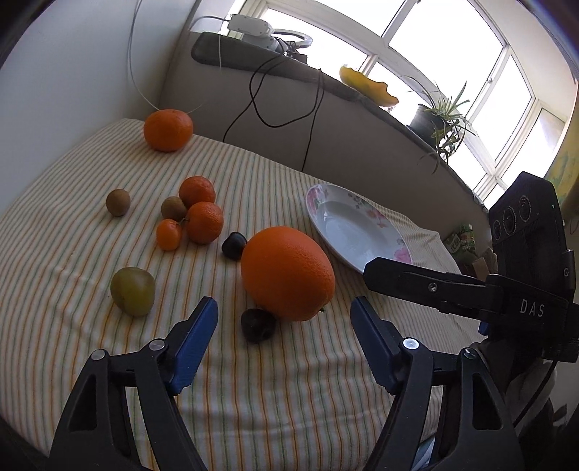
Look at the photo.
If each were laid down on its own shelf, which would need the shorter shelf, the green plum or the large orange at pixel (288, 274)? the green plum
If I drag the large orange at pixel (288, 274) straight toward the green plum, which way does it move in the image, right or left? left
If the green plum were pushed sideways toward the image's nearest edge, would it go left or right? left
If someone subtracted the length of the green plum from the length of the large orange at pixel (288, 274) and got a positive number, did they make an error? no
